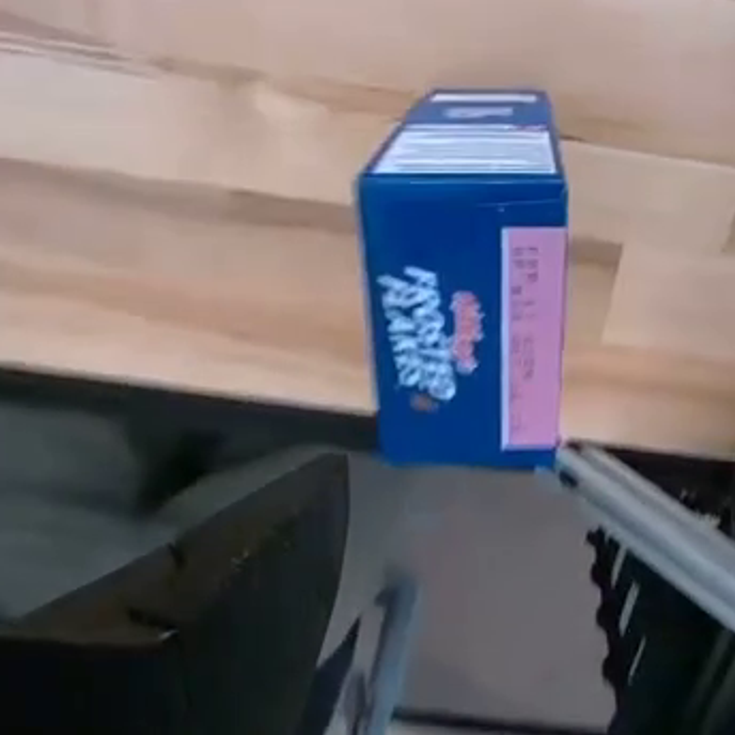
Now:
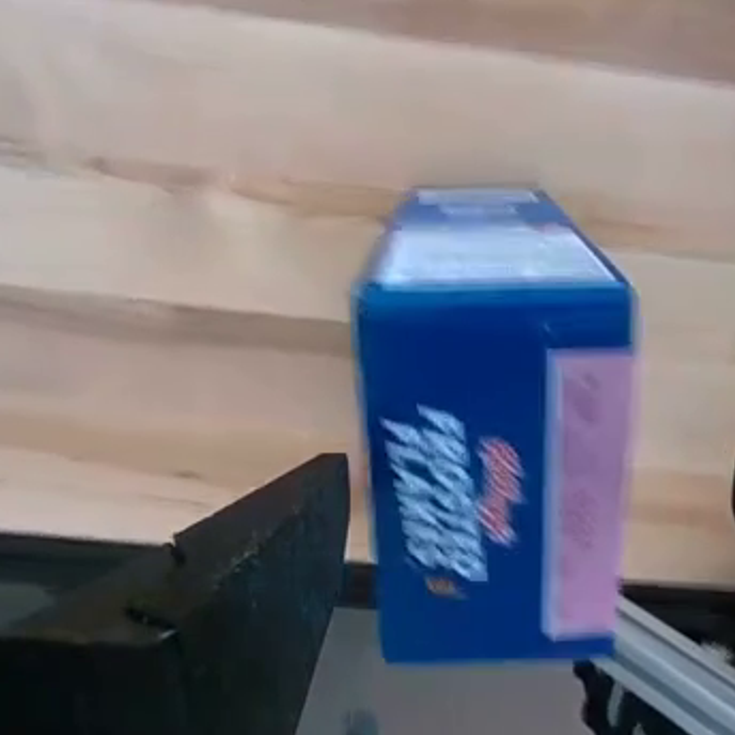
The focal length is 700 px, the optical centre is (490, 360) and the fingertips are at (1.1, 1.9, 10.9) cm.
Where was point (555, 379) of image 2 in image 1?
[505, 247]
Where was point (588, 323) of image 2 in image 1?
[534, 206]
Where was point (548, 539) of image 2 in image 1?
[503, 370]
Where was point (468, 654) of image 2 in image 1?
[444, 457]
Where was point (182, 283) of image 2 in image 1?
[234, 170]
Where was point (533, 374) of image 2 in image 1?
[491, 244]
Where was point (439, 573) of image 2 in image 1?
[420, 392]
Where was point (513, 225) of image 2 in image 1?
[502, 124]
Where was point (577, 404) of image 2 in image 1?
[521, 267]
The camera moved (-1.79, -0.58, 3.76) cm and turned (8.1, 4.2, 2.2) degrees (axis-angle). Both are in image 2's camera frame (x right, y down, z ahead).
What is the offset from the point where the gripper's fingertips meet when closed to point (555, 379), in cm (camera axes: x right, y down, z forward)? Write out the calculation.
In image 1: (505, 247)
Lens distortion: small
Without the rotation = (505, 247) rotated by (-8.1, -4.2, -2.2) degrees = (451, 347)
Disparity in x = 451 - 555 = -104 px
Pixels from centre = 451 - 490 = -39 px
Depth = (focal length * move right - pixels from centre * move ahead) / disparity = (700 * (-1.79) - (-39) * 3.76) / (-104) = (-1253 - (-146.64)) / (-104) = -1106.36 / (-104) = 10.6 cm
Right of the camera = (x - centre x) * depth / focal length = (555 - 490) * 10.6 / 700 = 1.0 cm
Down from the camera = (y - centre y) * depth / focal length = (379 - 360) * 10.6 / 700 = 0.3 cm
From the fingertips = (right, down, depth) - fingertips = (1.0, 0.3, 10.6) - (1.1, 1.9, 10.9) = (-0.1, -1.6, -0.3) cm
Would the fingertips close on that exact spot? maybe
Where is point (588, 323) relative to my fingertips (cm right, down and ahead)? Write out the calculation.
In image 1: (534, 206)
Lens distortion: small
Without the rotation = (534, 206) rotated by (-8.1, -4.2, -2.2) degrees = (478, 307)
Disparity in x = 478 - 588 = -110 px
Pixels from centre = 478 - 490 = -12 px
Depth = (focal length * move right - pixels from centre * move ahead) / disparity = (700 * (-1.79) - (-12) * 3.76) / (-110) = (-1253 - (-45.12)) / (-110) = -1207.88 / (-110) = 11.0 cm
Right of the camera = (x - centre x) * depth / focal length = (588 - 490) * 11.0 / 700 = 1.5 cm
Down from the camera = (y - centre y) * depth / focal length = (323 - 360) * 11.0 / 700 = -0.6 cm
From the fingertips = (right, down, depth) - fingertips = (1.5, -0.6, 11.0) - (1.1, 1.9, 10.9) = (0.4, -2.5, 0.1) cm
Would the fingertips close on that exact spot? no
